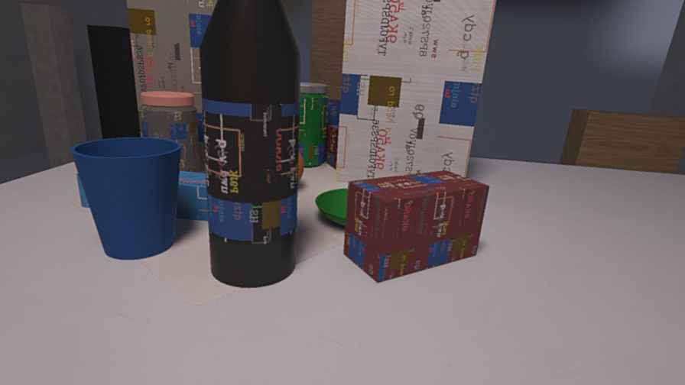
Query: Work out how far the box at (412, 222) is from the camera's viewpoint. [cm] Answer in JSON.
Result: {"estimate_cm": 33.5}
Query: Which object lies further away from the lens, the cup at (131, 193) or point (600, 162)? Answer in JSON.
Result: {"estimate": "point (600, 162)"}
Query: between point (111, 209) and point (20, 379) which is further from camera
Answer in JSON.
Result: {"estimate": "point (111, 209)"}
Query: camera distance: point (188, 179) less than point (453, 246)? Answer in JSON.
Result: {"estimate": false}
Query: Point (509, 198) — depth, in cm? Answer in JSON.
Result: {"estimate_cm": 59.2}
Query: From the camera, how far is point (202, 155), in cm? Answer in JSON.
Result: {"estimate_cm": 59.8}
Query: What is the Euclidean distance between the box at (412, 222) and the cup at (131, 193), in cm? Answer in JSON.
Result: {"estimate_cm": 24.1}
